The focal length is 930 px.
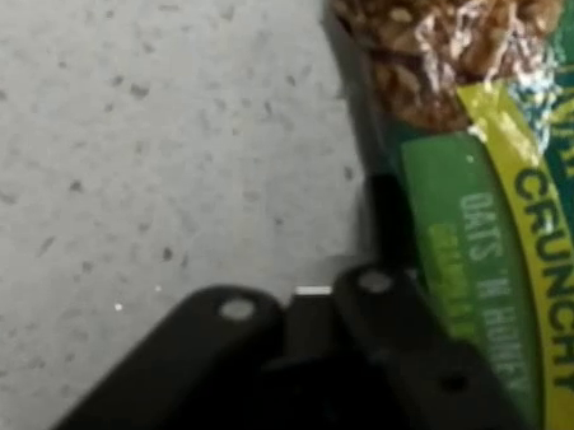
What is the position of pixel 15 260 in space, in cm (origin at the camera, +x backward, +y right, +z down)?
(-18.1, -5.1, 0.8)

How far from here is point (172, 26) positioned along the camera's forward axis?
0.17 meters

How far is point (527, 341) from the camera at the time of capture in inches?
5.62

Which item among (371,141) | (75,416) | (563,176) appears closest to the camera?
(75,416)

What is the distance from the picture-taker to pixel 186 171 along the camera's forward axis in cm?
17.6

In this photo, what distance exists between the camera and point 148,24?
0.17 meters

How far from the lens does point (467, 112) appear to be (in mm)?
143

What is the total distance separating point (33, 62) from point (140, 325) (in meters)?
0.05

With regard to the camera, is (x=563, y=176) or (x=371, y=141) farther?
(x=371, y=141)

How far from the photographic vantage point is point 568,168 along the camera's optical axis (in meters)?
0.14

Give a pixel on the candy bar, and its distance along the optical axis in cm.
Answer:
(499, 107), 14.3 cm

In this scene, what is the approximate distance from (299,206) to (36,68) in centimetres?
5.6

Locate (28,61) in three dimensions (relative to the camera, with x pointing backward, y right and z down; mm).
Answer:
(-178, -49, -29)

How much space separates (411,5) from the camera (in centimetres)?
14.5

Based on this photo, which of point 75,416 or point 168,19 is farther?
point 168,19

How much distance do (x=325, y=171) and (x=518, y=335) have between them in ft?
0.16

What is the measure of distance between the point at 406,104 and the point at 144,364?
0.06m

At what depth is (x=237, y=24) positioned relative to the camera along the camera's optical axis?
173 millimetres
